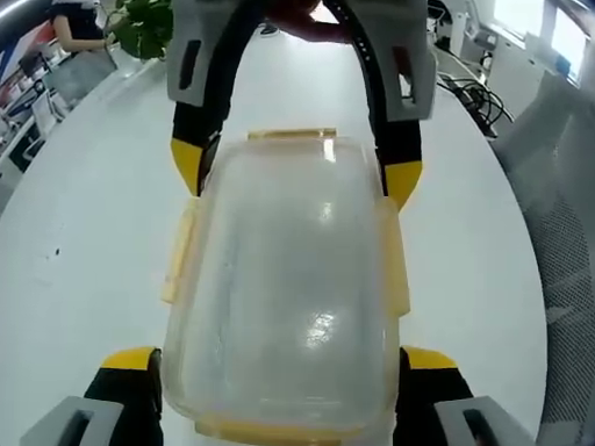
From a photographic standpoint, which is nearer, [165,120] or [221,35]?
[221,35]

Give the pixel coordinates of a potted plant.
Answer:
(147, 19)

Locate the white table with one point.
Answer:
(77, 244)

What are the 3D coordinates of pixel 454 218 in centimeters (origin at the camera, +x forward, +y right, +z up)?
(19.7, 14.8, 0.6)

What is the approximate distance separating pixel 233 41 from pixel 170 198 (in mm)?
195

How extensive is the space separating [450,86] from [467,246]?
0.593 m

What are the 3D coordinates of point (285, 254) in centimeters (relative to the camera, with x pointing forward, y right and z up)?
(15.0, -0.7, -1.9)

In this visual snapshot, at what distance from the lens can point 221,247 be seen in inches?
6.04

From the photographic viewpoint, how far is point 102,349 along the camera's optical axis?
0.512ft

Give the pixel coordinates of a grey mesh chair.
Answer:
[578, 222]

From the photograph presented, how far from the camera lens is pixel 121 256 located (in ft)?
0.684

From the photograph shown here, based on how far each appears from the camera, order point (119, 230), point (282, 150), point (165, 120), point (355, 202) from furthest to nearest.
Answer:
point (165, 120) → point (119, 230) → point (282, 150) → point (355, 202)

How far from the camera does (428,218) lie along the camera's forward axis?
199 millimetres

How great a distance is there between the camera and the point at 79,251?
0.720ft

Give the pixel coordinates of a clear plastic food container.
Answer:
(286, 280)

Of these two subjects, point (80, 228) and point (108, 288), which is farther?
point (80, 228)

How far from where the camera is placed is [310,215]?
0.161m

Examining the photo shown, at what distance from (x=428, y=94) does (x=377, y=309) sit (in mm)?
113

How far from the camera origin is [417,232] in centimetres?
19.3

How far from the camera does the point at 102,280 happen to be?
0.195 m

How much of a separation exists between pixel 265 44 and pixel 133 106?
1.128 feet
